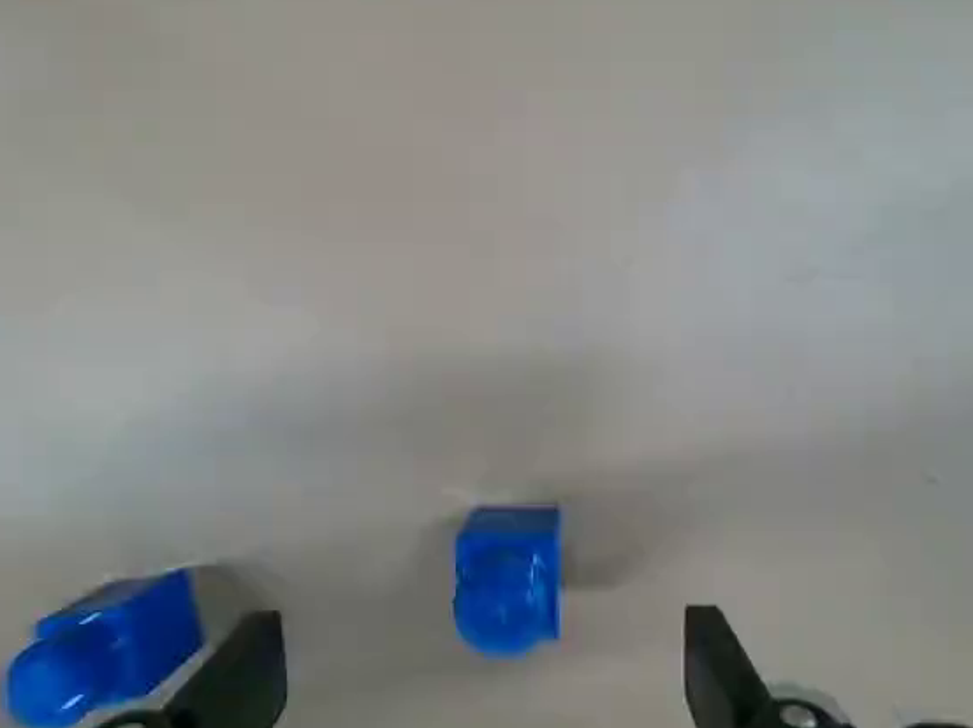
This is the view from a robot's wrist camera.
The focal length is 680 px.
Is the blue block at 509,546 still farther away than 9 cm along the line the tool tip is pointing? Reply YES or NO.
NO.
